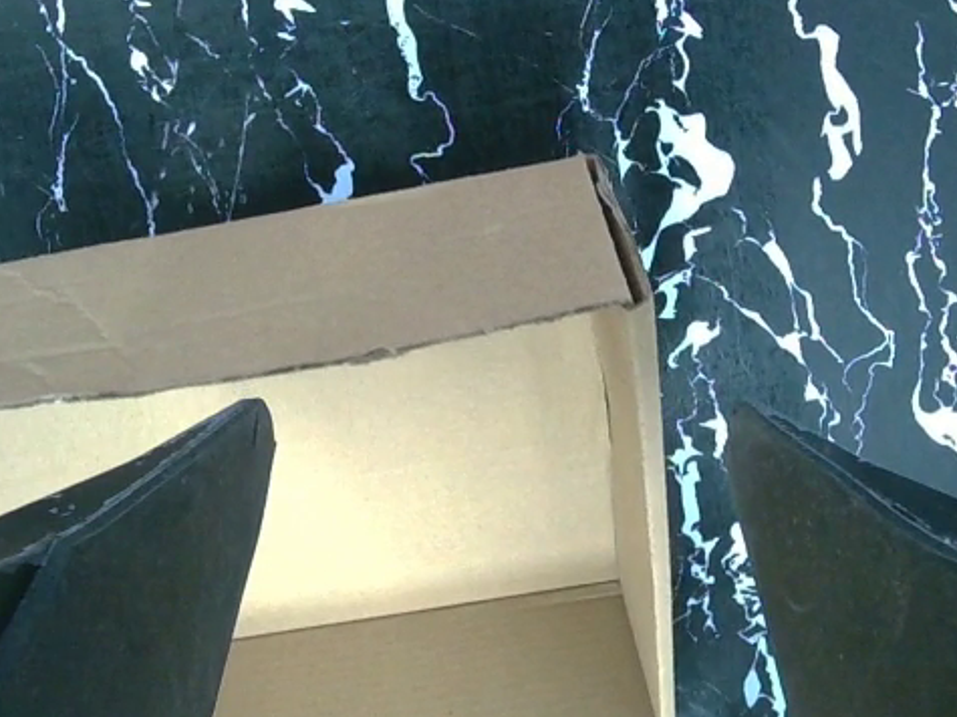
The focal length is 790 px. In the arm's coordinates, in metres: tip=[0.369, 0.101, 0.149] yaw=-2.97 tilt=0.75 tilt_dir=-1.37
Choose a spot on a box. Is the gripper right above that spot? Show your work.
Box: at (454, 627)
Where the gripper would land: (511, 335)
Error right in the picture ≈ -0.023 m
Error up in the picture ≈ -0.116 m
Picture right, in the arm's axes = (cos(yaw), sin(yaw)) = (cos(-2.97), sin(-2.97)) = (-0.985, -0.171)
Picture up, in the arm's axes = (-sin(yaw), cos(yaw)) = (0.171, -0.985)
Move = error right * picture right + error up * picture up = -0.023 * (-0.985, -0.171) + (-0.116) * (0.171, -0.985) = (0.003, 0.118) m
New position = tip + move = (0.369, 0.101) + (0.003, 0.118) = (0.372, 0.219) m
Length of the move = sqrt(0.003^2 + 0.118^2) = 0.118 m
Lined up (within 0.02 m)? 0.118 >= 0.02, so no
